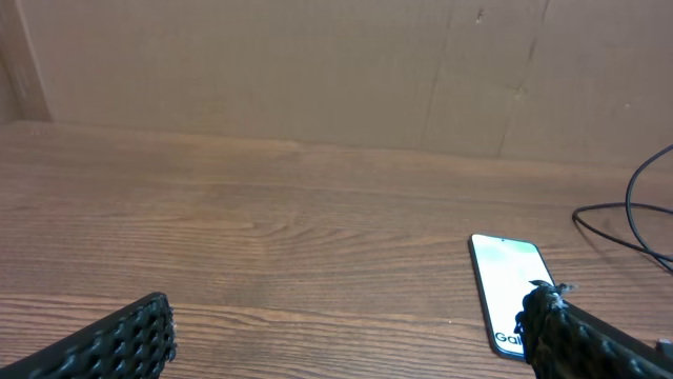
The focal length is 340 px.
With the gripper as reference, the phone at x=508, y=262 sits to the right.
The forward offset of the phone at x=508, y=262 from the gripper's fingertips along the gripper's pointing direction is 223 millimeters.
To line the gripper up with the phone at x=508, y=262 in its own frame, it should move 183 millimeters to the right and 158 millimeters down.
